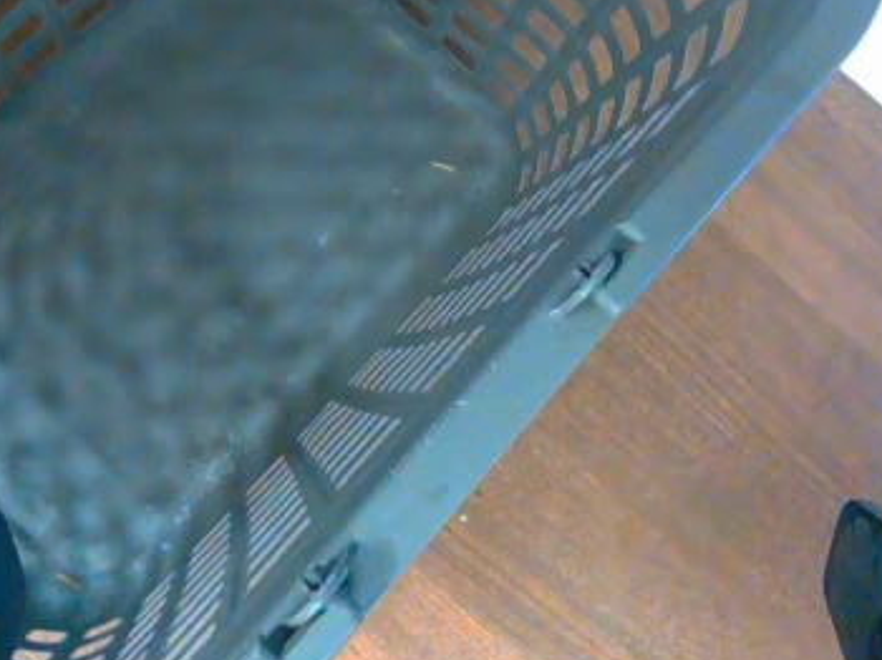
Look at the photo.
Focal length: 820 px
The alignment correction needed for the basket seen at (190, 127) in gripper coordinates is 13.6 centimeters left and 6.0 centimeters down.
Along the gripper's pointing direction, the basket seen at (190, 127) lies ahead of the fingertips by 37.3 centimeters.
